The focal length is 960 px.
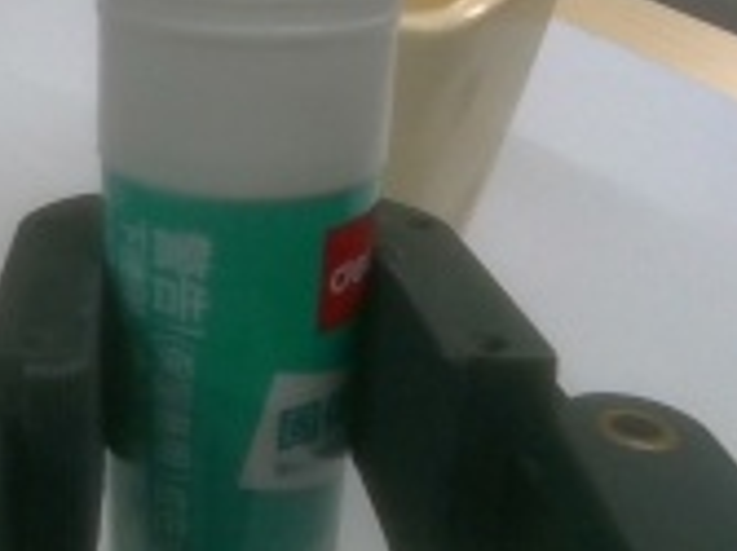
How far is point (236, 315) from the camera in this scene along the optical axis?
0.084 meters

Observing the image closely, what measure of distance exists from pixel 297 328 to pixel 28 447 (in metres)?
0.027

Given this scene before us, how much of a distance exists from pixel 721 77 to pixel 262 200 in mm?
425

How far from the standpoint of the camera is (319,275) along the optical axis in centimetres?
8.6

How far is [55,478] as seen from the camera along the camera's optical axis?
70 millimetres

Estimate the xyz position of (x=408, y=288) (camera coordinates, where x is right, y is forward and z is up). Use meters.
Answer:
(0.003, 0.085, -0.001)

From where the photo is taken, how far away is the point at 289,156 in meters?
0.080

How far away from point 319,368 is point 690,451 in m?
0.030

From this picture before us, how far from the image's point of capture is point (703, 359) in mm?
302

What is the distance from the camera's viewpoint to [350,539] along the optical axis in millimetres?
231

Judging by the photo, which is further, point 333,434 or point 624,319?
point 624,319

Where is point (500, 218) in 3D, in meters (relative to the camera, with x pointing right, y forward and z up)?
(0.040, 0.326, 0.019)

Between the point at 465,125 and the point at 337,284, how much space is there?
13.7cm

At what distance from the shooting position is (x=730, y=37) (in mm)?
498

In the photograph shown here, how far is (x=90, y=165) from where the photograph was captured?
29.9cm

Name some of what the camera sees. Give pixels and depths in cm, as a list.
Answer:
- glue stick (244, 253): 8.2 cm

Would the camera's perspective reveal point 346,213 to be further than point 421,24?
No

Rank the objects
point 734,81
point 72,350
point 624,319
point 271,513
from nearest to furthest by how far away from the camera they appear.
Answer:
point 72,350, point 271,513, point 624,319, point 734,81
